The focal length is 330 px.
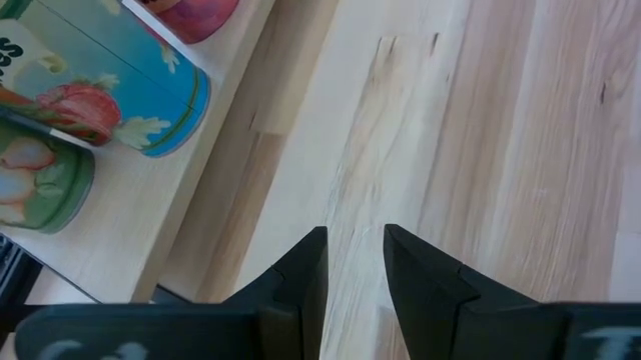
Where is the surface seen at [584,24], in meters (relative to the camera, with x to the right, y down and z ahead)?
(0.130, -0.080, 0.160)

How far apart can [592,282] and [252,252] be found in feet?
0.549

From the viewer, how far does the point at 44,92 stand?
0.470 ft

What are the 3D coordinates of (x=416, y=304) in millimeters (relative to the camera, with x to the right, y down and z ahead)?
(22, 29, 78)

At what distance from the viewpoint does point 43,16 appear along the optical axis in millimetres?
126

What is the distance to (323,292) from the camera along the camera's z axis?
0.087 m

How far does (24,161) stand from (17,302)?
0.585ft

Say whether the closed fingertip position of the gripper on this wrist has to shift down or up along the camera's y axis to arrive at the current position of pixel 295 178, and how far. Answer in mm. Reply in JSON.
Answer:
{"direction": "up", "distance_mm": 22}

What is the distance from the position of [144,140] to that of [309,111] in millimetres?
103

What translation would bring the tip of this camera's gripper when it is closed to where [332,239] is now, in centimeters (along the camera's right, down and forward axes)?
(-0.5, 1.2, 7.2)

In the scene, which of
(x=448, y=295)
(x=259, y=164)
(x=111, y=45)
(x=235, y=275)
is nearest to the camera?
(x=448, y=295)

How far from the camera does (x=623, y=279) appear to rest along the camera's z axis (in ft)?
0.399

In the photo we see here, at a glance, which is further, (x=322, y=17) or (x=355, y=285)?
(x=322, y=17)

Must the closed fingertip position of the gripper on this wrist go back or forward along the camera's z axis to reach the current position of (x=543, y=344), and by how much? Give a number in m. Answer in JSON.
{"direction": "back", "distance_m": 0.071}

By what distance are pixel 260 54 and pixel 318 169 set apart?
0.125 metres

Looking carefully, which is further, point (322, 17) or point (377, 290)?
point (322, 17)

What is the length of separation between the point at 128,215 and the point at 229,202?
6.1 centimetres

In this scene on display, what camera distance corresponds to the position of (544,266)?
0.440ft

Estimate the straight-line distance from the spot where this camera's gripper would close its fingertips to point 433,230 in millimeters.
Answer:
66

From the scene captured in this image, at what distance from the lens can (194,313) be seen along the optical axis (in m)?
0.035

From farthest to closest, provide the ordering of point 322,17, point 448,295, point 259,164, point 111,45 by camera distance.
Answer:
point 322,17
point 259,164
point 111,45
point 448,295

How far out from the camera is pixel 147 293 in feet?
0.580

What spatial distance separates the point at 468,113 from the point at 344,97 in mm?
78

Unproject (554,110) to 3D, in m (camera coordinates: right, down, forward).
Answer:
(0.110, -0.035, 0.153)

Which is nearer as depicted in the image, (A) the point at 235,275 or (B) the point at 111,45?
(B) the point at 111,45

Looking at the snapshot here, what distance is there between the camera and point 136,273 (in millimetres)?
175

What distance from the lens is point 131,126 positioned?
6.86 inches
